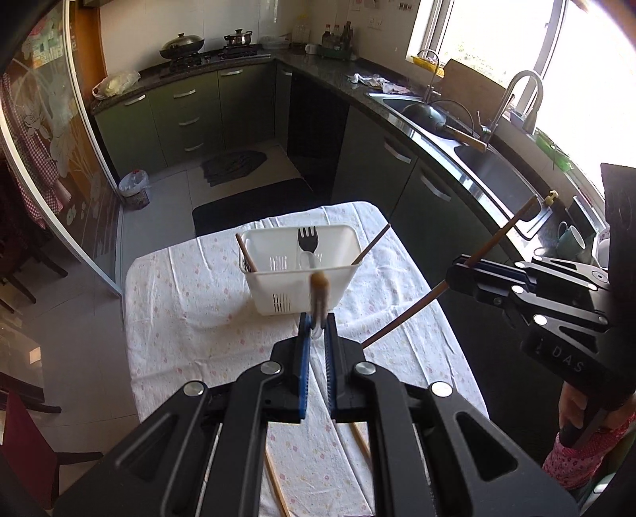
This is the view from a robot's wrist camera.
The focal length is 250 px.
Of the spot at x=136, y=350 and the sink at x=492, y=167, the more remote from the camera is the sink at x=492, y=167.
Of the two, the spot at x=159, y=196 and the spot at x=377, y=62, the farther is the spot at x=159, y=196.
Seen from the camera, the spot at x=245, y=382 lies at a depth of 74 mm.
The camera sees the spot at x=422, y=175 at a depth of 653 mm.
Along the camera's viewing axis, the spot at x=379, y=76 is 1002 mm out.
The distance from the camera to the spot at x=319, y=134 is 1159 mm.
